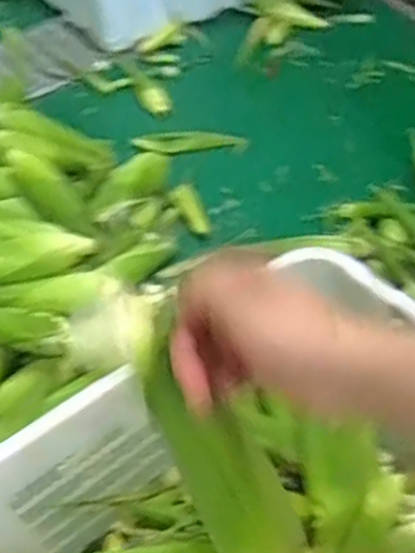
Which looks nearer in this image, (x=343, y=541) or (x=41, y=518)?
(x=343, y=541)

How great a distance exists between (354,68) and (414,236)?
0.719 m

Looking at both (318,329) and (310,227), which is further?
(310,227)

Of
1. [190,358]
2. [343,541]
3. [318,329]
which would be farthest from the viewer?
[343,541]

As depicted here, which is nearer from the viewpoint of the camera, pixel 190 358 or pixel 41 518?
pixel 190 358

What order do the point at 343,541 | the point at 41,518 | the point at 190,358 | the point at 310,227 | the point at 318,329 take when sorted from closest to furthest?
the point at 318,329 < the point at 190,358 < the point at 343,541 < the point at 41,518 < the point at 310,227

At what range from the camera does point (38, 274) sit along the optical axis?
45.12 inches

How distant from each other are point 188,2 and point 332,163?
0.595m

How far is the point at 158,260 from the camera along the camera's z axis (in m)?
1.309

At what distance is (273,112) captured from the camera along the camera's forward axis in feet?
5.740

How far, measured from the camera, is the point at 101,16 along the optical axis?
179.2 cm

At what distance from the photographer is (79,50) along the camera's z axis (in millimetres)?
1800

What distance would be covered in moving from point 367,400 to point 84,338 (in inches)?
32.38

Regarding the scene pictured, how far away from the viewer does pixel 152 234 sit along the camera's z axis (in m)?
1.359

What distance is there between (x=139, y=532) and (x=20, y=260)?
19.37 inches

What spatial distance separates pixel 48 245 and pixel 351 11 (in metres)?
1.171

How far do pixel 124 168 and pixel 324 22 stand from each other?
813mm

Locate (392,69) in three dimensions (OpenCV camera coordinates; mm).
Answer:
(454, -492, 1676)

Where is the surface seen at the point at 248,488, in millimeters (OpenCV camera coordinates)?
(26, 141, 423)

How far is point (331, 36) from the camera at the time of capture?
1.812m

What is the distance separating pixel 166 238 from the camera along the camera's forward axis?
135.0 centimetres

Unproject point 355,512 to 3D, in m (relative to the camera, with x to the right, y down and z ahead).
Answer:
(0.162, 0.260, 0.684)

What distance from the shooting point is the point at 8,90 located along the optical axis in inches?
72.05
